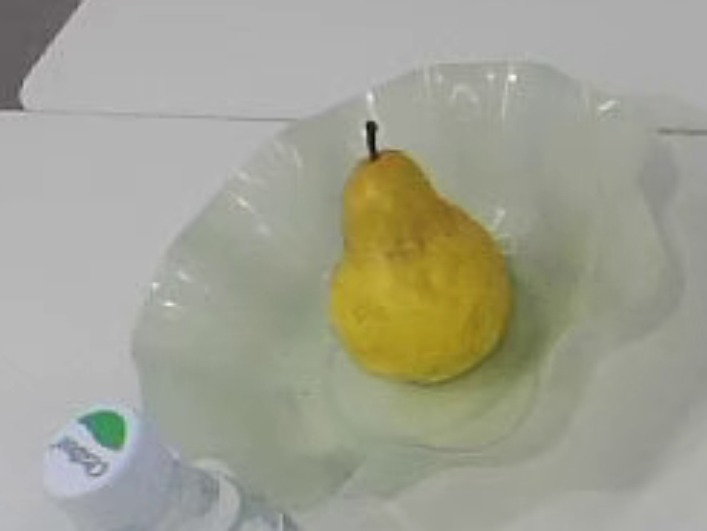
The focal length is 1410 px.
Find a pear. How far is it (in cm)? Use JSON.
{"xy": [422, 275], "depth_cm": 52.4}
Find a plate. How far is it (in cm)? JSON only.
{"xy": [249, 388], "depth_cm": 59.9}
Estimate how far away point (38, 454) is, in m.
0.68
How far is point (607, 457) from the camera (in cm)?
50.7
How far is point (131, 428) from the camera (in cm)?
36.1
